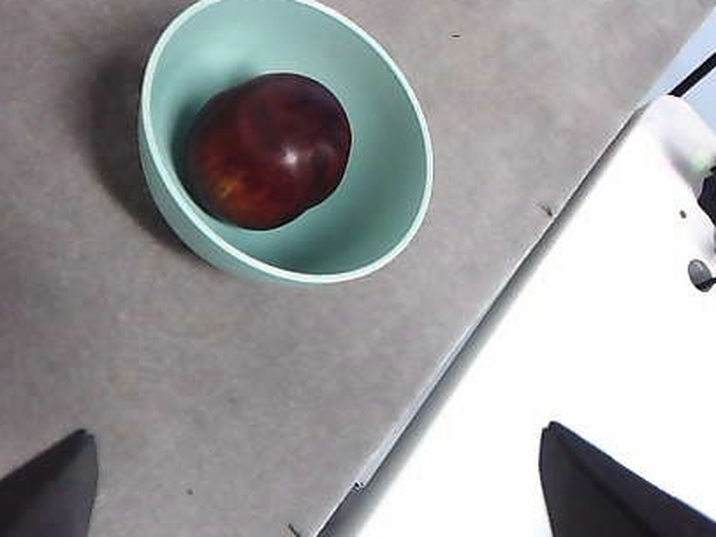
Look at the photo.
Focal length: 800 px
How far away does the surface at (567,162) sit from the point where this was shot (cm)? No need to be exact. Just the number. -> 45
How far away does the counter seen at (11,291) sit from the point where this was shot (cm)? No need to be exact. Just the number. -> 28
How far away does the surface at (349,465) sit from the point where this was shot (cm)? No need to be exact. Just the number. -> 33
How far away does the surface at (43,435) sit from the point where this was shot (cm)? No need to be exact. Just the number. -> 28
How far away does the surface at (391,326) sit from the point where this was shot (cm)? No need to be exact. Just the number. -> 36
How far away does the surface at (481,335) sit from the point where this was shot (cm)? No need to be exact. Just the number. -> 39
